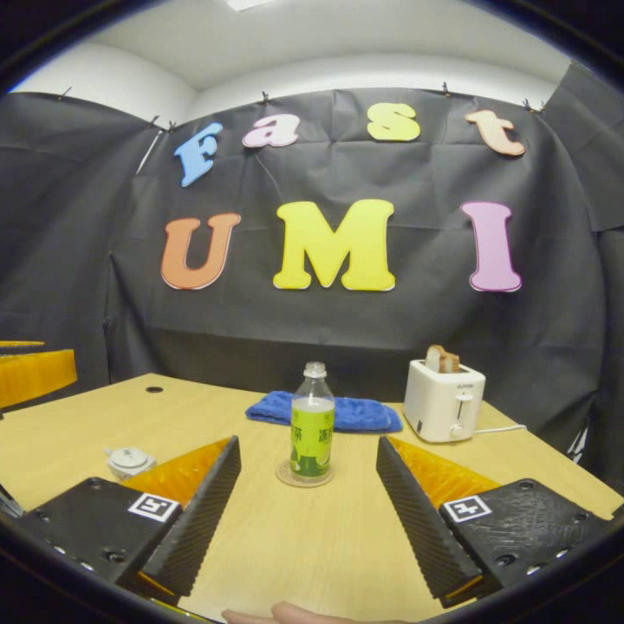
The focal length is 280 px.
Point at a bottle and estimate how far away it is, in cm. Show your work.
Position in the image: (311, 422)
Edges: (291, 420), (333, 421)
Span in the image = √((333 - 291)² + (421 - 420)²) = 42 px
Physical span ≈ 5.7 cm
Distance from the camera = focal length · physical span / span in the image = 280 · 5.7 / 42 = 38.0 cm
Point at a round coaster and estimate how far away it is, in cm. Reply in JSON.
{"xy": [305, 482], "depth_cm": 36.1}
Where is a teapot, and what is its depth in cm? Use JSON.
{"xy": [129, 460], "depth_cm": 24.8}
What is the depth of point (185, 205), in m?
0.938
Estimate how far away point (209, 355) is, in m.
0.856
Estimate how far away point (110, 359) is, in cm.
92.6
